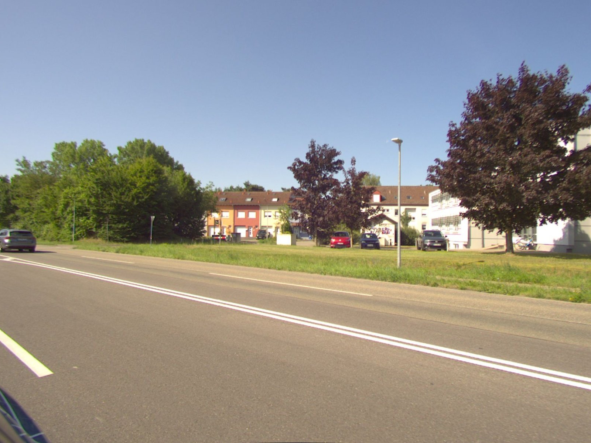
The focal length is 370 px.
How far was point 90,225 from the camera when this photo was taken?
41981mm

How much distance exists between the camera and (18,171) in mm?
58358

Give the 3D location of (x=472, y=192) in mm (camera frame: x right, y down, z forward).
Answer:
(10394, -1628, 21491)

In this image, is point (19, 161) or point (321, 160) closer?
point (321, 160)

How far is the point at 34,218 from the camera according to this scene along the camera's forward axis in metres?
51.3

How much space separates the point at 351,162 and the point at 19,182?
2457 inches

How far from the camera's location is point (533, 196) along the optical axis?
58.1 ft

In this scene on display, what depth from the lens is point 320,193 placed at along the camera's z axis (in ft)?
117

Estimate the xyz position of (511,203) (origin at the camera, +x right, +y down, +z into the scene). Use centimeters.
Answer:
(1143, -94, 1939)

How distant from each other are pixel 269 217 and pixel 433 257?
2165 inches

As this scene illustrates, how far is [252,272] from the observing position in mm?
14225

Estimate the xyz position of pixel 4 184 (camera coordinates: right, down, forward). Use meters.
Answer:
(-50.72, -6.32, 64.69)

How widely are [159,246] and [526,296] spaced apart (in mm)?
31452

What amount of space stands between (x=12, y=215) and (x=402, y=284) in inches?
2907

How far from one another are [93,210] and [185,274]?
32725 millimetres

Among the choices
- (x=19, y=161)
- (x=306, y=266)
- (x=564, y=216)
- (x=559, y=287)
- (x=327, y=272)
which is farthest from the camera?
(x=19, y=161)

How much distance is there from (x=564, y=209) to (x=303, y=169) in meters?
20.5

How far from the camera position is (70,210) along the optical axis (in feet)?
141

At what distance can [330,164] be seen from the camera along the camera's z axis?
34712 mm

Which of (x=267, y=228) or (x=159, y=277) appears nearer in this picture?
(x=159, y=277)

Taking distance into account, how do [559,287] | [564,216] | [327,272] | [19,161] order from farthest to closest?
[19,161] > [564,216] > [327,272] > [559,287]

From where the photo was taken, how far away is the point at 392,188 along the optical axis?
76.7 metres

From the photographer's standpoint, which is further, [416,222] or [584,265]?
[416,222]
